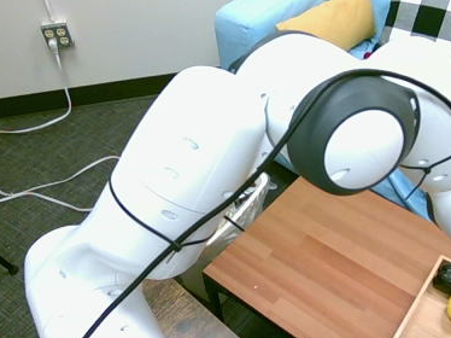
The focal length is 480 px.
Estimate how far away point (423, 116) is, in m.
0.452
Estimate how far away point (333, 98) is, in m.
0.369
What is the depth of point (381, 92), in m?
0.382
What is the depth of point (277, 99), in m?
0.413
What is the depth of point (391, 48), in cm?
46.1
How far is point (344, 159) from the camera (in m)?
0.376
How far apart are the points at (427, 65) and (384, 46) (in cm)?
5.5
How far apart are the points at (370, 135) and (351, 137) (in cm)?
1.6
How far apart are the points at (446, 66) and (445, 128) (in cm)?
5.8
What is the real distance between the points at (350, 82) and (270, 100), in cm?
7.8
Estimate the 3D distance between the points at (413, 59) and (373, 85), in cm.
8.5
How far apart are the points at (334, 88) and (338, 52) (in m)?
0.070
